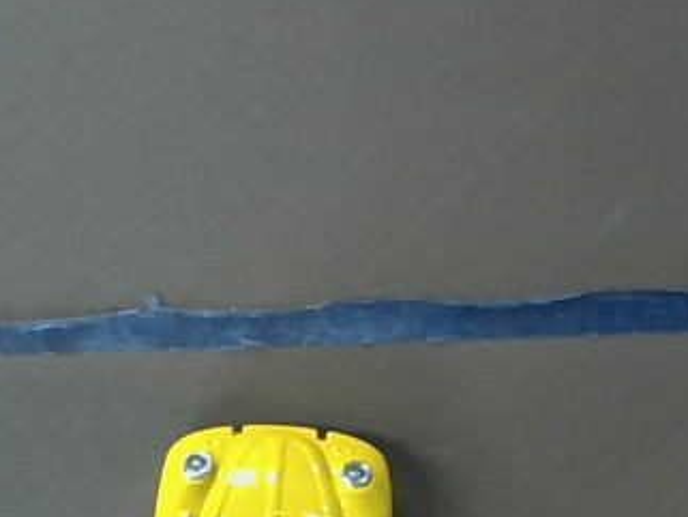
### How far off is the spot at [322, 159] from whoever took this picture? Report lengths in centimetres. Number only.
20.3

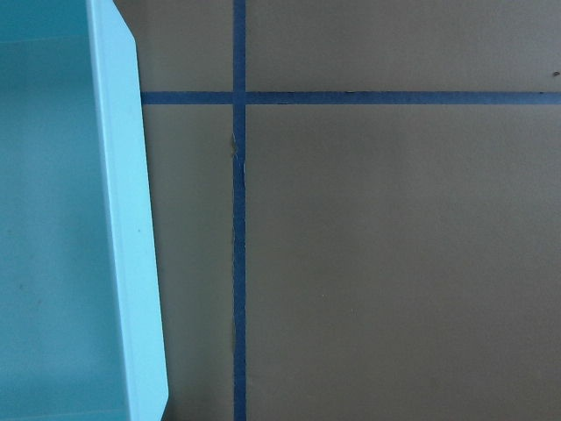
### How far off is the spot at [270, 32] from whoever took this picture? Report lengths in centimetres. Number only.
33.0

